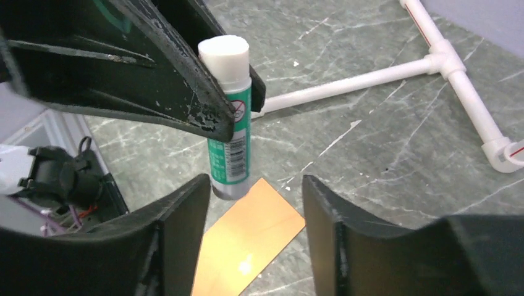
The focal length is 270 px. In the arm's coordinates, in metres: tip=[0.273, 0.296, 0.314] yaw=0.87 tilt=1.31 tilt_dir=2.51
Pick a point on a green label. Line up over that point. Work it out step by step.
Green label: at (230, 154)
Where the gripper would land: (256, 180)
Offset right in the picture: about -0.001 m
Offset up in the picture: about -0.001 m
Picture right, in the arm's axes = (cos(yaw), sin(yaw)) = (cos(0.87), sin(0.87)) = (0.645, 0.764)
Picture up, in the arm's axes = (-sin(yaw), cos(yaw)) = (-0.764, 0.645)
Move = offset right * picture right + offset up * picture up = -0.001 * (0.645, 0.764) + (-0.001) * (-0.764, 0.645) = (0.000, -0.001) m
Target = tip + move = (0.273, 0.296) + (0.000, -0.001) = (0.273, 0.295) m
Distance to move = sqrt(0.000^2 + (-0.001)^2) = 0.001 m
Already lined up (within 0.02 m)? 0.001 < 0.02, so yes
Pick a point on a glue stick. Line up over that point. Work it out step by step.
Glue stick: at (224, 49)
Where the gripper would land: (256, 180)
Offset right in the picture: about 0.009 m (as if seen from straight overhead; perspective puts the point's pixel left of the landing spot)
Offset up in the picture: about 0.022 m
Picture right, in the arm's axes = (cos(yaw), sin(yaw)) = (cos(0.87), sin(0.87)) = (0.645, 0.764)
Picture up, in the arm's axes = (-sin(yaw), cos(yaw)) = (-0.764, 0.645)
Move = offset right * picture right + offset up * picture up = 0.009 * (0.645, 0.764) + 0.022 * (-0.764, 0.645) = (-0.011, 0.021) m
Target = tip + move = (0.273, 0.296) + (-0.011, 0.021) = (0.262, 0.317) m
Distance to move = sqrt((-0.011)^2 + 0.021^2) = 0.024 m
Already lined up (within 0.02 m)? 0.024 >= 0.02, so no
